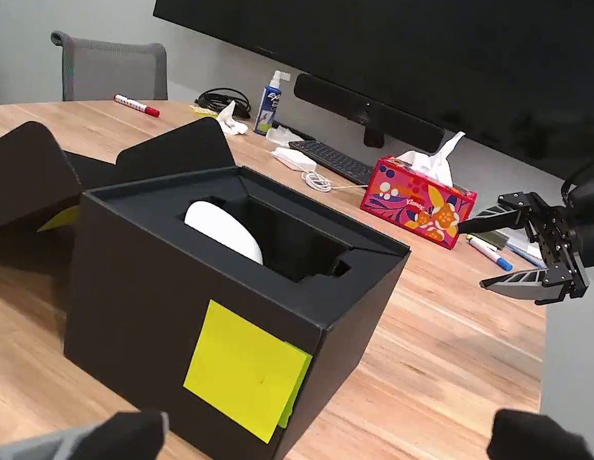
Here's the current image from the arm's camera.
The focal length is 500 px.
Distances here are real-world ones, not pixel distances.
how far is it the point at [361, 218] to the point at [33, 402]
~80.9 cm

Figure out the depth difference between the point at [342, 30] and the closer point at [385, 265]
~99.5 cm

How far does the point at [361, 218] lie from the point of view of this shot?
~108.1 cm

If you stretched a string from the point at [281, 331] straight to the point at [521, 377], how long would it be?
~47.9 cm

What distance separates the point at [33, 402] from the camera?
~36.7 cm

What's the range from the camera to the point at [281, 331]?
~31.9 cm

